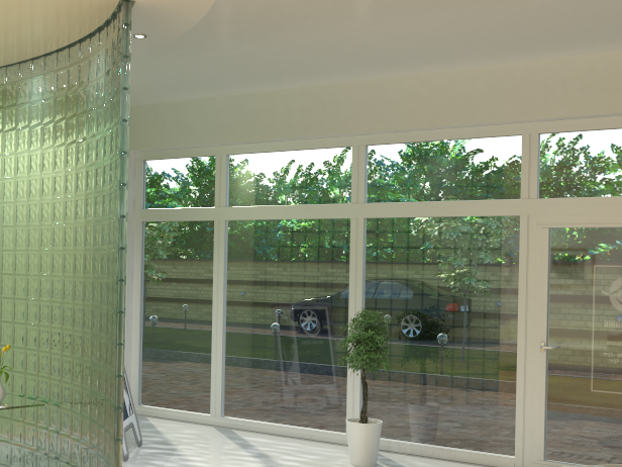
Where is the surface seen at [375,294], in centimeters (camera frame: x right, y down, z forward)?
(61, 59, 863)

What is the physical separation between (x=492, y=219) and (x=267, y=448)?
9.66 feet

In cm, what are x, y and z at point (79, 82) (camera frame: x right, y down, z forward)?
(-172, -112, 657)

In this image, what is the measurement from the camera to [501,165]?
808 centimetres

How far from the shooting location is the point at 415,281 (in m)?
8.43

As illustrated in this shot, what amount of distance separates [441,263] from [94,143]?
3.52 meters

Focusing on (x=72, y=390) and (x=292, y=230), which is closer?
(x=72, y=390)

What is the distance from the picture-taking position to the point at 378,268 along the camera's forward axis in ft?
28.3

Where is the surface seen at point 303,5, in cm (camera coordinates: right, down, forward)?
(-6, -156, 623)

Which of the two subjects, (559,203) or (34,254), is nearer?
(34,254)

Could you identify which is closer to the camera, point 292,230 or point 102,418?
point 102,418

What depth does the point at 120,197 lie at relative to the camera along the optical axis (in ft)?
18.2

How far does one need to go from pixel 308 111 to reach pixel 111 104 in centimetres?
332

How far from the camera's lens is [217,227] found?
956 cm

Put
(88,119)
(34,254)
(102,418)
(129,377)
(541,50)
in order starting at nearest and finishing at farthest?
(102,418)
(88,119)
(34,254)
(541,50)
(129,377)

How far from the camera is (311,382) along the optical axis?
29.3 feet

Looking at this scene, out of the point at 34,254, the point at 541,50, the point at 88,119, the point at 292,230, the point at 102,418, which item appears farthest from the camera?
the point at 292,230

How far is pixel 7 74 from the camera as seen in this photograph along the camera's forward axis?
739cm

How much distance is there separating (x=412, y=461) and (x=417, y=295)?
1508 millimetres

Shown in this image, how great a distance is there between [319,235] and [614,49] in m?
3.14

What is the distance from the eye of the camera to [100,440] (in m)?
5.94

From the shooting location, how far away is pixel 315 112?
8.90m

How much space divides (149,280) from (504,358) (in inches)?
162
